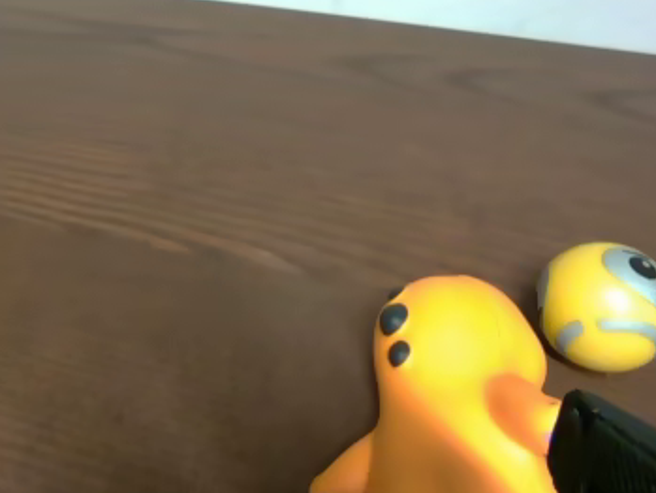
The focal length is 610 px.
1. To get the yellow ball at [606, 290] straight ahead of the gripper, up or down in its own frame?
down
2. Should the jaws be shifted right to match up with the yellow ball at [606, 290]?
yep
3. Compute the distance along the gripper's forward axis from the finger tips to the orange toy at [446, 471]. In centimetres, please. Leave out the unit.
6.3
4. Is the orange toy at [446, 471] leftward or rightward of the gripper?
right
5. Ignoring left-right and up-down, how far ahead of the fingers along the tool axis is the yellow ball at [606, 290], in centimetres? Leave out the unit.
14.3
